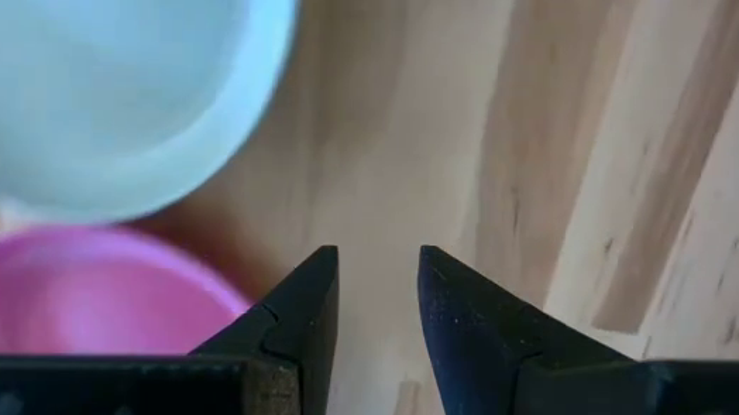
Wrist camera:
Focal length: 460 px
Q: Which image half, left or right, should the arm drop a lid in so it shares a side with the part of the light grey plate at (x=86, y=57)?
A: left
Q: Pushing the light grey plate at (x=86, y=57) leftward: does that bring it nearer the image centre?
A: no
